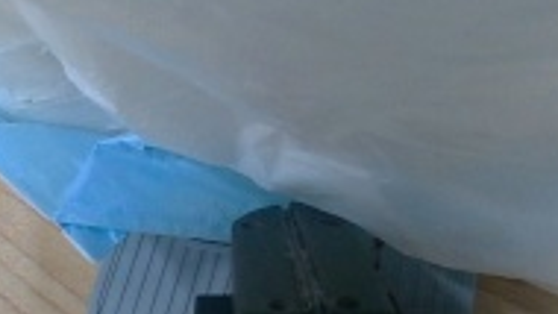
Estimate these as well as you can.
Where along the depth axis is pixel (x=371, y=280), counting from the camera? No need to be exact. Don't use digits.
Eight centimetres
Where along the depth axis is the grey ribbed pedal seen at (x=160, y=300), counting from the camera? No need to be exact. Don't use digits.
Ten centimetres
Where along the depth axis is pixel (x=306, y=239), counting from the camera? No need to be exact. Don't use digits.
Nine centimetres
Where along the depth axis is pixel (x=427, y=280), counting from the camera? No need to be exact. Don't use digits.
Nine centimetres
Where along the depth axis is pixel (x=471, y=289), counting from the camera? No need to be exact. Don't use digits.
Nine centimetres
